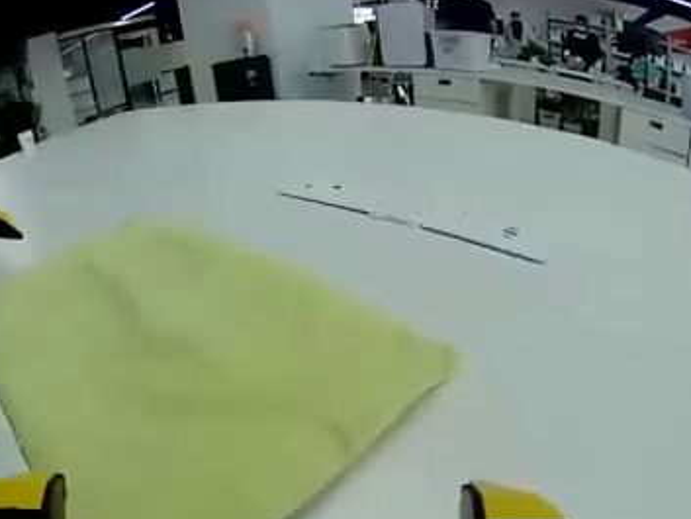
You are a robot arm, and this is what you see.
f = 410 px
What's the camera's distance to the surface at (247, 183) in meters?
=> 0.504 meters
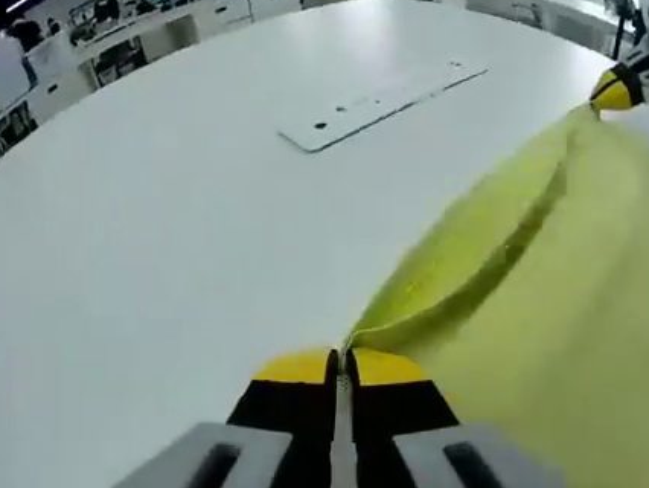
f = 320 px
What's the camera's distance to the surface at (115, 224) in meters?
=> 0.225 meters
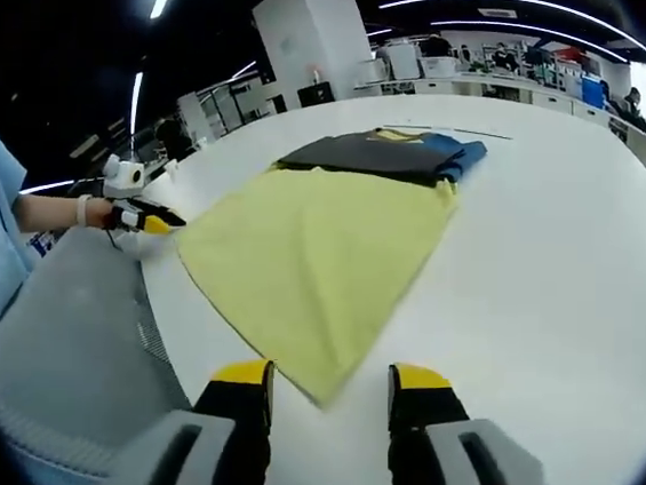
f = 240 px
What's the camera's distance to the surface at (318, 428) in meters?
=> 0.098 meters
